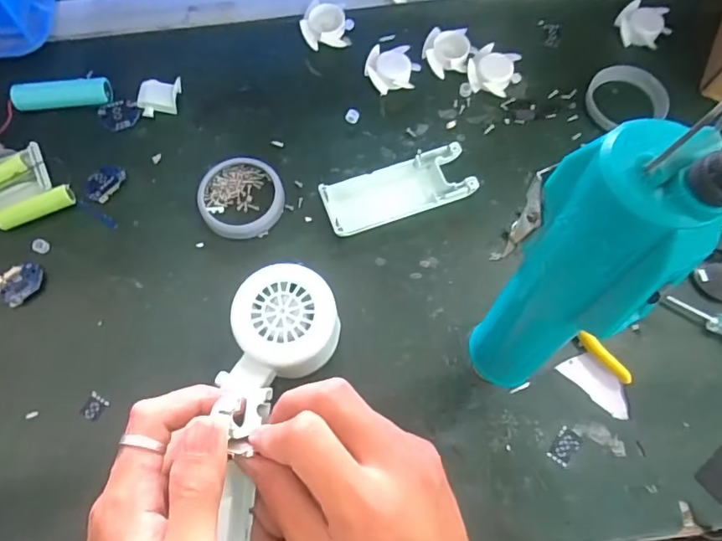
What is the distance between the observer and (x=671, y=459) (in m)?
0.312

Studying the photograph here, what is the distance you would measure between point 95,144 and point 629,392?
0.398 meters

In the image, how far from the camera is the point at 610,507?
0.302 meters

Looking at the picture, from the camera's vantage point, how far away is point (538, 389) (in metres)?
0.325

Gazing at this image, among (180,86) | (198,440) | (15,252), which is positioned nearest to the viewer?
(198,440)

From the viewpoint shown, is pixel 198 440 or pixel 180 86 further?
pixel 180 86

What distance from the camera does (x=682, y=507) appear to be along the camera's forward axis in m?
0.303

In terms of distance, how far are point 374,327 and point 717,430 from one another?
0.711 feet

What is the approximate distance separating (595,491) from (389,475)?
150mm

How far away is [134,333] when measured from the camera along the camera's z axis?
1.128 feet

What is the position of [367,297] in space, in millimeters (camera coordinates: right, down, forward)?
(4, 18, 348)

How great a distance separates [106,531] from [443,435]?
182 millimetres

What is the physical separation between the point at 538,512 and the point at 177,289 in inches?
10.28

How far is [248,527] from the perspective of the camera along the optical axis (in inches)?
11.25

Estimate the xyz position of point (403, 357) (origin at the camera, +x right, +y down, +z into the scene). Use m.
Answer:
(0.027, 0.054, 0.332)

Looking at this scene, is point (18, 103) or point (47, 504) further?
point (18, 103)

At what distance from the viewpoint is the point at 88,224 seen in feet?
1.190

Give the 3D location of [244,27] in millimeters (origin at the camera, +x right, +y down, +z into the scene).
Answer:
(-93, -194, 421)

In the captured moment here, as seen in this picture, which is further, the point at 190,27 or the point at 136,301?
the point at 190,27

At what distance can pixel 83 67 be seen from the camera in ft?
1.334

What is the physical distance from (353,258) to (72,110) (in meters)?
0.238

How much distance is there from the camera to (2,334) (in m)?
0.338

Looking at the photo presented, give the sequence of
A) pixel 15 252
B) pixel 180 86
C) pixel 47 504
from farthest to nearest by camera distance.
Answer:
pixel 180 86
pixel 15 252
pixel 47 504
